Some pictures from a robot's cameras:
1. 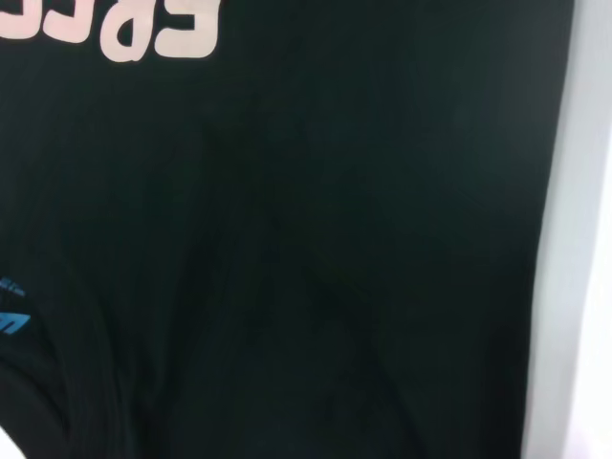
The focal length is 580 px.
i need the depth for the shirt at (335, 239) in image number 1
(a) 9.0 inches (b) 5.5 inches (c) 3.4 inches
(a) 9.0 inches
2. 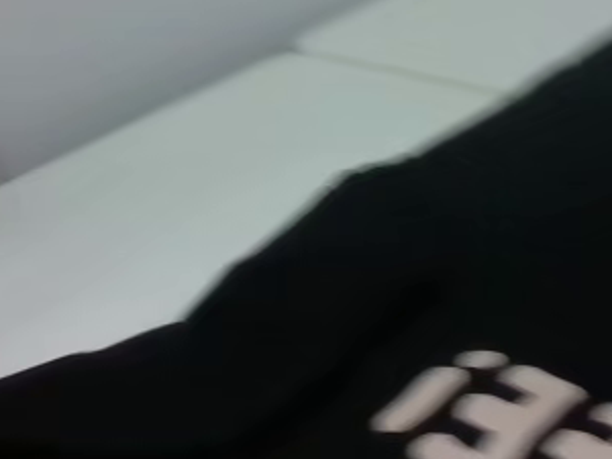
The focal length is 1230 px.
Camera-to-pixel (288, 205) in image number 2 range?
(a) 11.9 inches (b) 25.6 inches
(b) 25.6 inches
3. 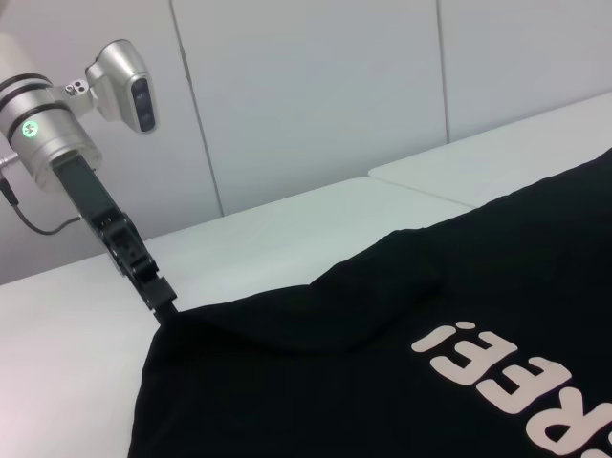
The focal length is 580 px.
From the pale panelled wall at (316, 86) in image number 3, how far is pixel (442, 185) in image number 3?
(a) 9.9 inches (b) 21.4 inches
(a) 9.9 inches
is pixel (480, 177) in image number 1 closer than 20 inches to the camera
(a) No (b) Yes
(b) Yes
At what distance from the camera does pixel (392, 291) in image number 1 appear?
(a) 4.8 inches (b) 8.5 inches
(b) 8.5 inches
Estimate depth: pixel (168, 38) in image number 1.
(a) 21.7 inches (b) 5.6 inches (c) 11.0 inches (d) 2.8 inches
(c) 11.0 inches
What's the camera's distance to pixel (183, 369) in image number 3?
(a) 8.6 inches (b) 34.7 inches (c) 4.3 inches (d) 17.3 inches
(d) 17.3 inches
